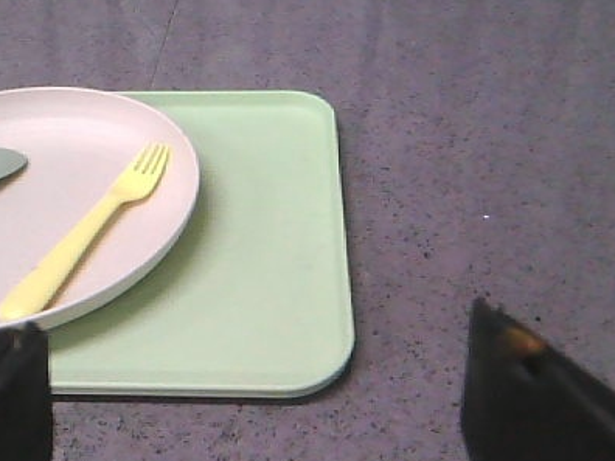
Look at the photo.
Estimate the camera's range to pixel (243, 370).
36.9 centimeters
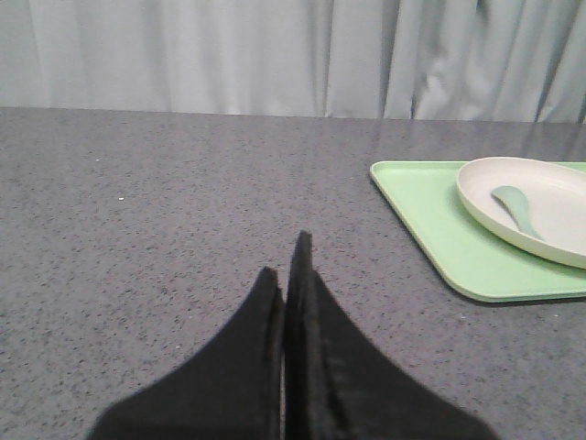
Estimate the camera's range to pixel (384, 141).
71.1 centimeters
